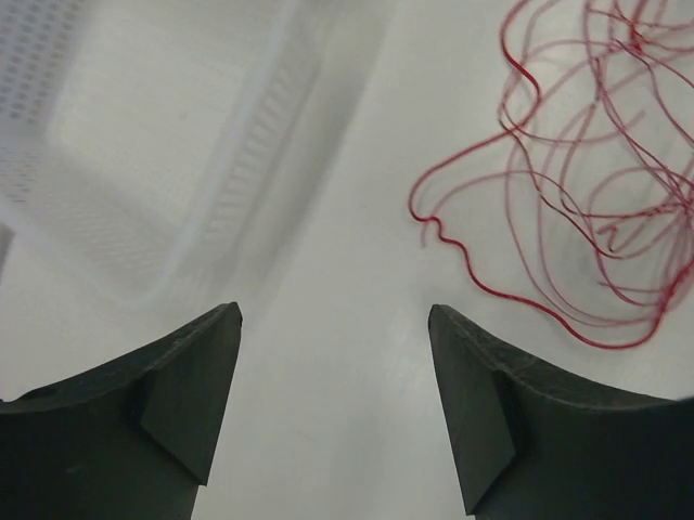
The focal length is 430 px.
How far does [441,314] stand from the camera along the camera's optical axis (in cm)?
13.3

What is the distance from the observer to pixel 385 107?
31.5cm

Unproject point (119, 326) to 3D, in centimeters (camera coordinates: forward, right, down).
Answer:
(40.0, -21.9, 5.8)

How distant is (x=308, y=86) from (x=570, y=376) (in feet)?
1.027

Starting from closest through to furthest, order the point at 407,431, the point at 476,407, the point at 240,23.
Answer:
the point at 476,407 → the point at 407,431 → the point at 240,23

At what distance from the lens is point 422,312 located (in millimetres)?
302

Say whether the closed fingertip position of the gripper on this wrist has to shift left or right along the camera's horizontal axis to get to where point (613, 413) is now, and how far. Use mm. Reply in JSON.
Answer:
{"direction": "right", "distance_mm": 35}

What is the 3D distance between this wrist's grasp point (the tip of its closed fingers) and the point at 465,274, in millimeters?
167

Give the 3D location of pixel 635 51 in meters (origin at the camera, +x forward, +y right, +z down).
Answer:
(0.260, 0.177, -0.133)

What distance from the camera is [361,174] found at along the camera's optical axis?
320mm

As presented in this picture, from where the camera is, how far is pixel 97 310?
1.351 feet

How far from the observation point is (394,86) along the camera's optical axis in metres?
0.313

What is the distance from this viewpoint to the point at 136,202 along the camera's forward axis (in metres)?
0.388

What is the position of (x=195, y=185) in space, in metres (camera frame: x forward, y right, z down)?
(0.367, -0.134, -0.070)

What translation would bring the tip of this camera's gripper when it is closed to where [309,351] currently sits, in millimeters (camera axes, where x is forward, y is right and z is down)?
(183, -26, 51)

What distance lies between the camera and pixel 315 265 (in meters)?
0.332

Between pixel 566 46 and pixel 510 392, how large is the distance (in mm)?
281

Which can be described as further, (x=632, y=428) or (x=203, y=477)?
(x=203, y=477)

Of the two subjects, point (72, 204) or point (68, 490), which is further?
point (72, 204)

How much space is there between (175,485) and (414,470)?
243 mm

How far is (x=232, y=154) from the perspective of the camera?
9.83 inches

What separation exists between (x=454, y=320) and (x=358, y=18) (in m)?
0.289

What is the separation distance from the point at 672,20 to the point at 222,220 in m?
0.324

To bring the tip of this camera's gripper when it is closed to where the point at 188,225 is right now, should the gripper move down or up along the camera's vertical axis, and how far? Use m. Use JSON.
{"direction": "up", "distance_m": 0.040}

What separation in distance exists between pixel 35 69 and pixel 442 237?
0.436m

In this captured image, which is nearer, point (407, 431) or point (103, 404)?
point (103, 404)

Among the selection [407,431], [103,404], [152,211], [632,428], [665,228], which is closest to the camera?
[632,428]
